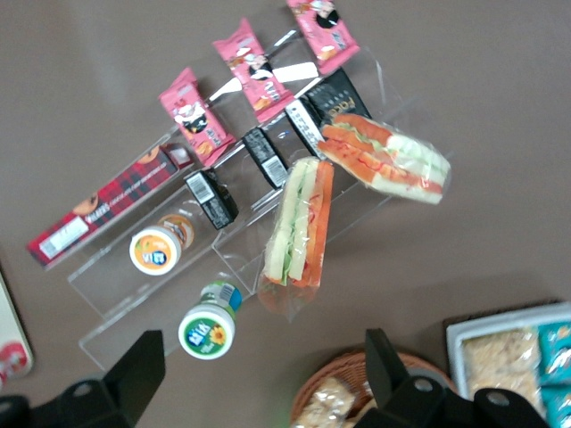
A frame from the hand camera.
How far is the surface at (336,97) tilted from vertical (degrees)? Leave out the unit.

82

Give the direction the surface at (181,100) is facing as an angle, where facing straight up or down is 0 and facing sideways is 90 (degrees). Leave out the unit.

2

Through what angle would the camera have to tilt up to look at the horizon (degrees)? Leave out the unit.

78

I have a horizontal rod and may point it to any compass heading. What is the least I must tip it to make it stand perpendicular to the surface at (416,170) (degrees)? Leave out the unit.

44

